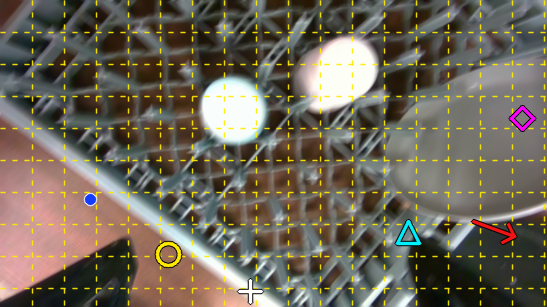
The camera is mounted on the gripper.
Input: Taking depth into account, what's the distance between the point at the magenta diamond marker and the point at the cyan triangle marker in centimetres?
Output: 16.8 centimetres
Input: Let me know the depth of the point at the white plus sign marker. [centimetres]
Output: 34.7 centimetres
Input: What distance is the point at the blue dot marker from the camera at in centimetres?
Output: 34.7 centimetres
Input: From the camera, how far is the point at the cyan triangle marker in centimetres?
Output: 34.1 centimetres
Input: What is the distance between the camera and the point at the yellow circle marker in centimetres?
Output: 36.3 centimetres
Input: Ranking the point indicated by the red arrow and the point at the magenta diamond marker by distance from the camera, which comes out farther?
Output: the point indicated by the red arrow
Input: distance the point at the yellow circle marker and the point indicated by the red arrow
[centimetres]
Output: 49.3 centimetres
